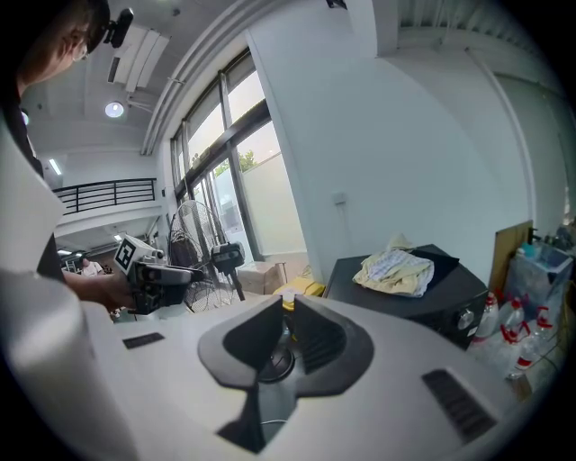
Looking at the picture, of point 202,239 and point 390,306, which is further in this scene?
point 202,239

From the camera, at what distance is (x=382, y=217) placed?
88.0cm

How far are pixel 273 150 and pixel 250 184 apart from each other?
0.564m

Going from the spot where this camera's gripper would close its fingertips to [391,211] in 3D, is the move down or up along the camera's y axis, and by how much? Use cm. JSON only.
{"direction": "up", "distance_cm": 17.6}

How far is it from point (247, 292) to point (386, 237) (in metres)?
1.481

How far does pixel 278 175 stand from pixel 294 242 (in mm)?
861

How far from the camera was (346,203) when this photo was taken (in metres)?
0.990

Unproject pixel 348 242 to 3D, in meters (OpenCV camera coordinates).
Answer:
(0.491, 0.117, 1.034)

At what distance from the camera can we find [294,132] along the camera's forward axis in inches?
42.04

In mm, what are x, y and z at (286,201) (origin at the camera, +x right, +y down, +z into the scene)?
(-13, -325, 1611)

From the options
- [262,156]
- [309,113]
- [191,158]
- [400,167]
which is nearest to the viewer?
[400,167]

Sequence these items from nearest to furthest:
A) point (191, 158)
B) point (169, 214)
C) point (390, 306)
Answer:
point (390, 306) < point (191, 158) < point (169, 214)

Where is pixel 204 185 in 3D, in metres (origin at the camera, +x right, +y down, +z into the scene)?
(-1.650, -0.859, 2.390)

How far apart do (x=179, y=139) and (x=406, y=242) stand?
527.1cm

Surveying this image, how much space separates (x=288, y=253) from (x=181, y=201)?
3.537m

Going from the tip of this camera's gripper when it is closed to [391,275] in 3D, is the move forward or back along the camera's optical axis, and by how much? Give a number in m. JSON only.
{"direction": "forward", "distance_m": 0.313}

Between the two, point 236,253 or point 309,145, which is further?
point 309,145

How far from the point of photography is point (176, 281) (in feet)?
0.658

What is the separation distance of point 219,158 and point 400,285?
2716 millimetres

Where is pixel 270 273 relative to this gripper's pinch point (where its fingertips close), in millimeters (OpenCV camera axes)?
(-184, 446, 1345)

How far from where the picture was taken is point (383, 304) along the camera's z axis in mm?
348

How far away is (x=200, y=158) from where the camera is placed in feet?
7.234

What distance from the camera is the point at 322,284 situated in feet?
3.702

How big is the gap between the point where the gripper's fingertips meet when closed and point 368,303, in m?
0.440

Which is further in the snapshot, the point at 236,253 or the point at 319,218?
the point at 319,218

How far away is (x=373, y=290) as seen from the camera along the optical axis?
437mm

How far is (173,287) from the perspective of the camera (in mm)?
211
